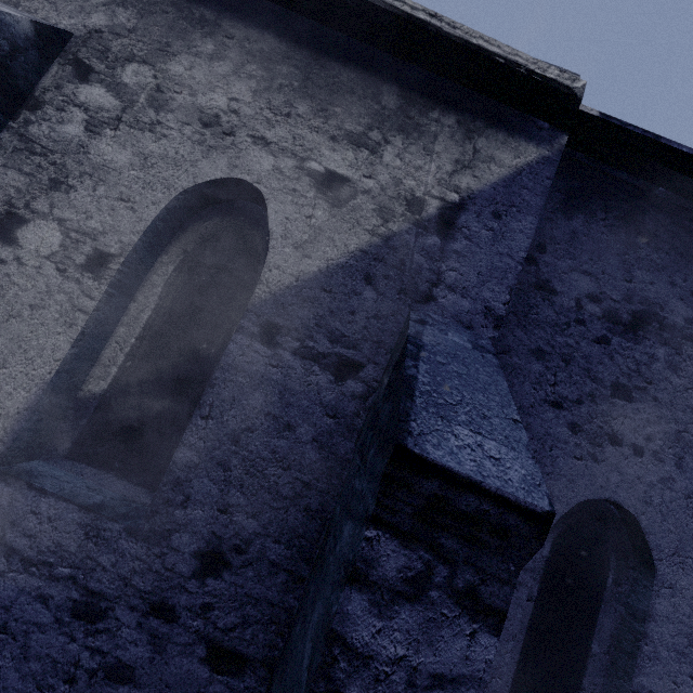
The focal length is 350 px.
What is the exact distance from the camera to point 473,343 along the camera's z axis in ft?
8.36

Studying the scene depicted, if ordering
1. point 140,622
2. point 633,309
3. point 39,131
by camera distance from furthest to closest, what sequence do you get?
1. point 633,309
2. point 39,131
3. point 140,622

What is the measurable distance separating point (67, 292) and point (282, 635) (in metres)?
2.90

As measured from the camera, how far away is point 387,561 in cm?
136

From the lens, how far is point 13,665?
2.19m

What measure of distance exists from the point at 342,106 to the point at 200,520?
3543 mm

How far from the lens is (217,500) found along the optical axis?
244 centimetres

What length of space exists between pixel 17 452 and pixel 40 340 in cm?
82

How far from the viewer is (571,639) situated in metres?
2.97

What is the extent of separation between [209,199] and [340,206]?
119 cm

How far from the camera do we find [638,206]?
138 inches

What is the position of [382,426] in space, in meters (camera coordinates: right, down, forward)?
(0.19, 0.41, 1.77)

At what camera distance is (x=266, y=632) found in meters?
2.32

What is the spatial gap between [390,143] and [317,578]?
132 inches

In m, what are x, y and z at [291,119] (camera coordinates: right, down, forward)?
(-0.48, -1.98, 3.02)

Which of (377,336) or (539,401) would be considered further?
(539,401)

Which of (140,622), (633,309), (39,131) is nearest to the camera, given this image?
(140,622)

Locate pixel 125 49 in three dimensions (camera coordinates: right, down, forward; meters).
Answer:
(-1.93, -2.60, 3.03)

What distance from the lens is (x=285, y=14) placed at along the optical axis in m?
3.21

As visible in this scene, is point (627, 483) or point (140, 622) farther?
point (627, 483)

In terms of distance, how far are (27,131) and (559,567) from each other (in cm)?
583

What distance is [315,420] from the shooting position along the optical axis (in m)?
2.58

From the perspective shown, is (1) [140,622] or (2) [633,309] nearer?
(1) [140,622]
